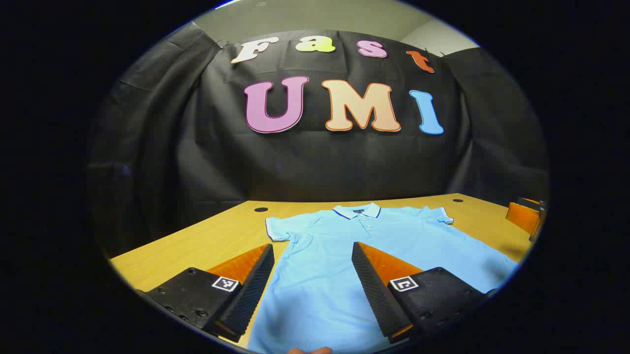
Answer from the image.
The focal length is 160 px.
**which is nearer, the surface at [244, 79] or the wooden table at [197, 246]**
wooden table at [197, 246]

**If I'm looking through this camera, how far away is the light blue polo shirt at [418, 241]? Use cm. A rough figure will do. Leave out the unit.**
24

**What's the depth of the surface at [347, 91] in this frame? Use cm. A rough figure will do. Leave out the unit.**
58

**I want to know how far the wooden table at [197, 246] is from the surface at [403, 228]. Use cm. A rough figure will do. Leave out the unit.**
47

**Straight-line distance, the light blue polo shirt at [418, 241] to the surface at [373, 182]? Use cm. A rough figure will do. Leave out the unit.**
40

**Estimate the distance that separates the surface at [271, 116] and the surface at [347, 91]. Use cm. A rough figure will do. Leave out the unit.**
36

